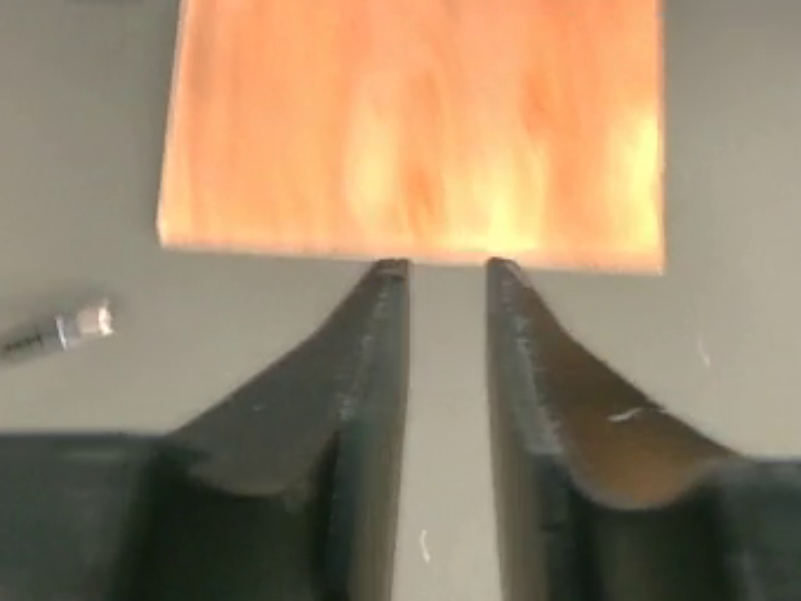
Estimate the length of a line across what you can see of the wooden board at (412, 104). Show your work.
True size ≈ 22.6 cm
Opposite edges: (171, 98), (666, 111)
Size in pixels = √((666 − 171)² + (111 − 98)²) = 495 px
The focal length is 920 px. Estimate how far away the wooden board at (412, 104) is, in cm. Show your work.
Depth = focal length × true size / size in pixels = 920 × 22.6 / 495 = 42.0 cm
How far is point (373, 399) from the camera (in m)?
0.09
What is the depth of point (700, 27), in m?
0.44
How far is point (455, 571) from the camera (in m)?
0.39
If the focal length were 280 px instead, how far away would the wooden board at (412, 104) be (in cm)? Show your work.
Depth = focal length × true size / size in pixels = 280 × 22.6 / 495 = 12.8 cm
